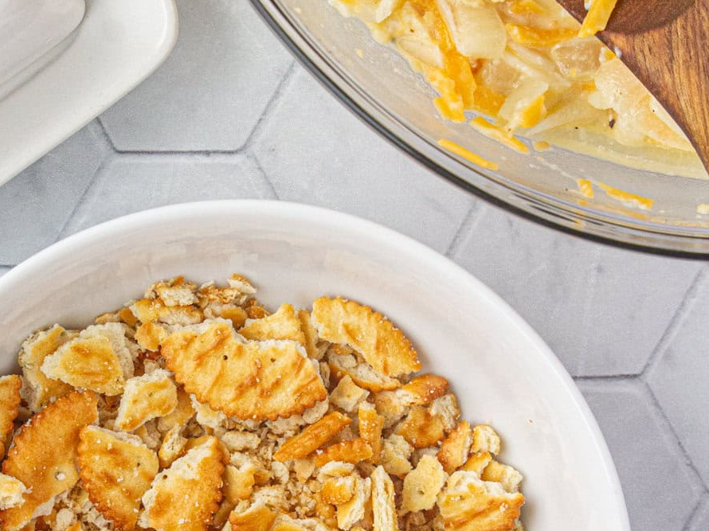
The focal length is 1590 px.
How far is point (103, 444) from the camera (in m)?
0.386
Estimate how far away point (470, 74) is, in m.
0.364
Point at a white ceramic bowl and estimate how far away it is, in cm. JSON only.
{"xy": [481, 390], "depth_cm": 40.0}
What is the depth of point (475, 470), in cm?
39.4
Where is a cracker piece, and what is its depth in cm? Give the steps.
Pixel: (244, 372)
Opposite edges: (162, 349), (325, 396)
Apparent span = sqrt((325 - 162)**2 + (396 - 349)**2) = 170 px
True span ~ 4.1 cm
Depth = focal length * true span / apparent span = 1590 * 4.1 / 170 = 38.3 cm
